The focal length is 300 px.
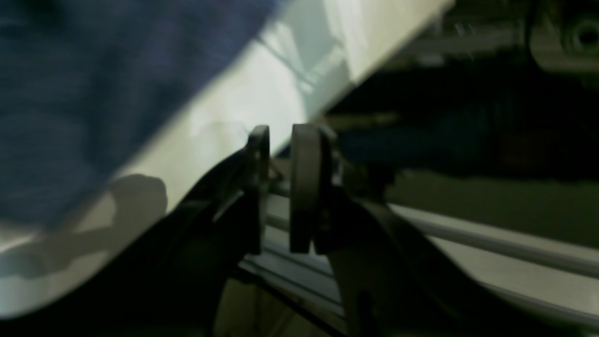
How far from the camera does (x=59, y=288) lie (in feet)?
0.465

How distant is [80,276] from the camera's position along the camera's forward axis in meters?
0.148

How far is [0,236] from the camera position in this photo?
12.1 cm

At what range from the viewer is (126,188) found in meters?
0.154

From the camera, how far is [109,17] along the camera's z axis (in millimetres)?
131
